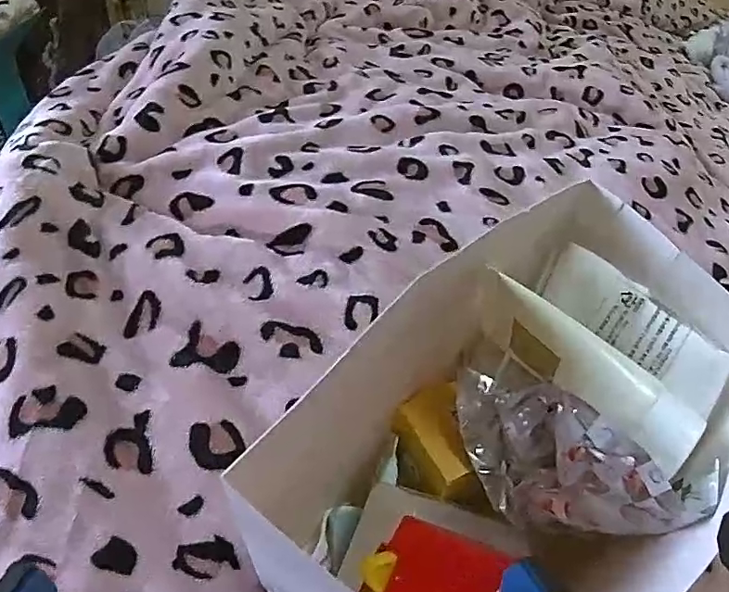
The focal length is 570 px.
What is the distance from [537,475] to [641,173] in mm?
466

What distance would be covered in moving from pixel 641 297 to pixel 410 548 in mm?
136

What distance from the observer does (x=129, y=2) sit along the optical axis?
130.9cm

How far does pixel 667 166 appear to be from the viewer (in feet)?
1.876

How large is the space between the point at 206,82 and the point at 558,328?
19.15 inches

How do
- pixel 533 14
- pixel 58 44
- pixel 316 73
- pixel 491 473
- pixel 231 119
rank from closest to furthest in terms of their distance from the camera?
pixel 491 473, pixel 231 119, pixel 316 73, pixel 533 14, pixel 58 44

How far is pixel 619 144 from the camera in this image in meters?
0.607

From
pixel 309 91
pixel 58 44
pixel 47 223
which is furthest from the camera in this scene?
pixel 58 44

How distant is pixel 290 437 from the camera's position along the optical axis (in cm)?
16.0

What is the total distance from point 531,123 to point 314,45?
31.7 centimetres

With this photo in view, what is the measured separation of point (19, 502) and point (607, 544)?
30.0 centimetres

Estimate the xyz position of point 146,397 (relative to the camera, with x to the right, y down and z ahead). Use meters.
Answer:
(-0.128, 0.058, 0.316)

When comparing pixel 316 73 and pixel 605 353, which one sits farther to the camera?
pixel 316 73

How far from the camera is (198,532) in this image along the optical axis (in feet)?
0.893

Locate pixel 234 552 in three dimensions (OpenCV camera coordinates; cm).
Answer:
(-6.6, 13.3, 26.9)

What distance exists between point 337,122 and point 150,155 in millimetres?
178

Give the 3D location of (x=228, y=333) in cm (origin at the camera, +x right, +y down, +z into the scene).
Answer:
(-8.4, 2.2, 35.0)

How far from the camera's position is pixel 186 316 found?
353 mm

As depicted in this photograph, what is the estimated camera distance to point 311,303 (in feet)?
1.212

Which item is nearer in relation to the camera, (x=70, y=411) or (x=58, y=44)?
(x=70, y=411)

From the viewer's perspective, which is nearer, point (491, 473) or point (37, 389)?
point (491, 473)

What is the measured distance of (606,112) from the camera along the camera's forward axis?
2.233ft

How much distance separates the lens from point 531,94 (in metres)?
0.701
